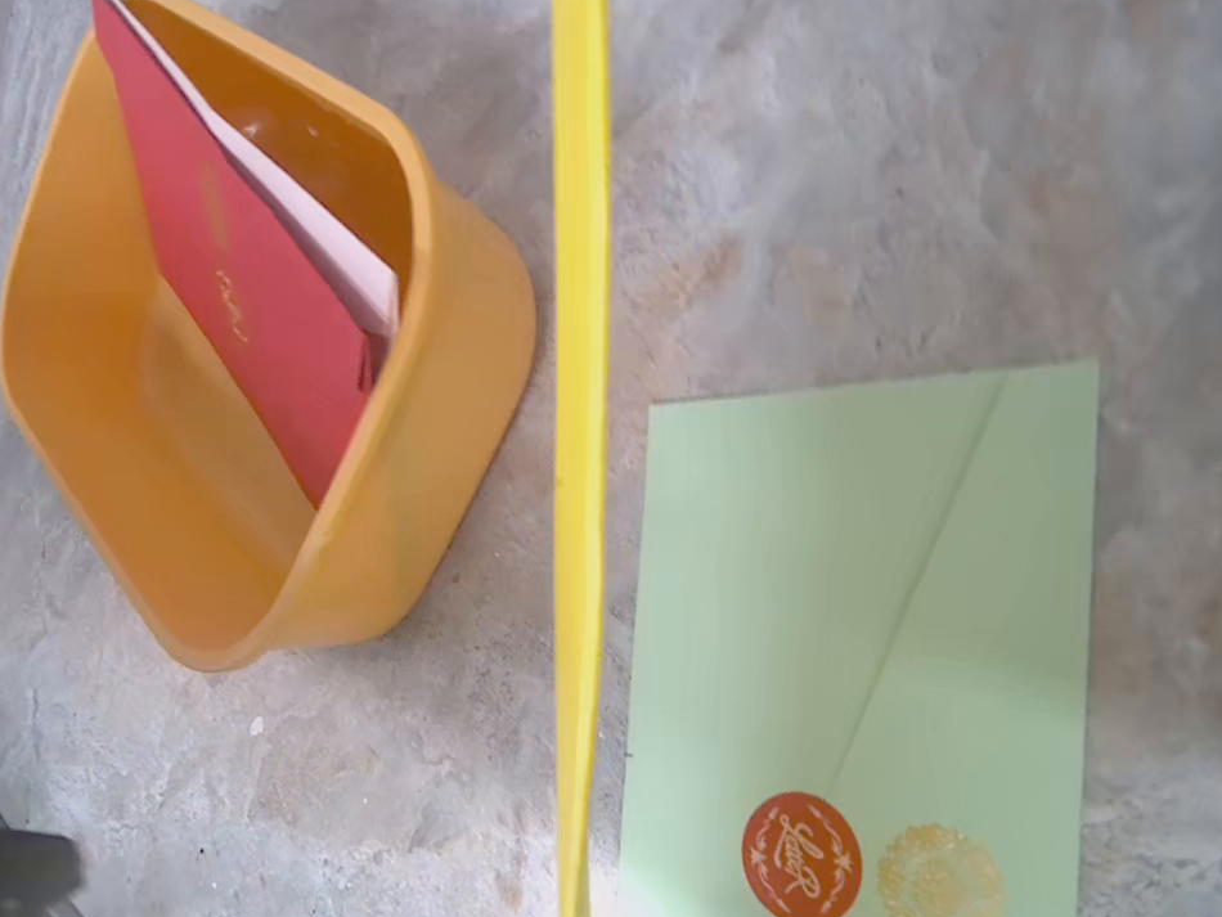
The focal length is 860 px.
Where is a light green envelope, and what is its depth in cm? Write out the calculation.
Position in the image: (867, 544)
Endpoints: (624, 815), (1076, 834)
Apparent size = √((1076 − 624)² + (834 − 815)²) = 452 px
Real size ≈ 11.1 cm
Depth = focal length × real size ÷ apparent size = 860 × 11.1 ÷ 452 = 21.1 cm
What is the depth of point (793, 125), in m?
0.23
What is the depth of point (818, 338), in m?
0.23
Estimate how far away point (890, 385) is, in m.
0.21
